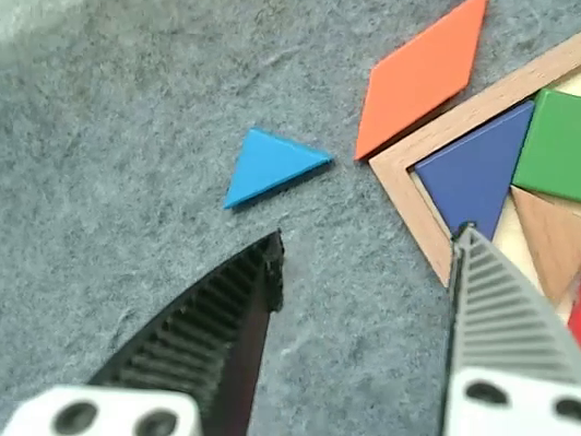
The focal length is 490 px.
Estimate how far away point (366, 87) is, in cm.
19.2
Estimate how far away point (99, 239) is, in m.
0.215
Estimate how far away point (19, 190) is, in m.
0.219
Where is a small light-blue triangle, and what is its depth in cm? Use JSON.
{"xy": [269, 163], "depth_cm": 19.1}
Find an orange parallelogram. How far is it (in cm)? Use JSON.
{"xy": [425, 70], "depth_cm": 17.9}
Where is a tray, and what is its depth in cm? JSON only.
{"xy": [400, 171], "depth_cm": 18.5}
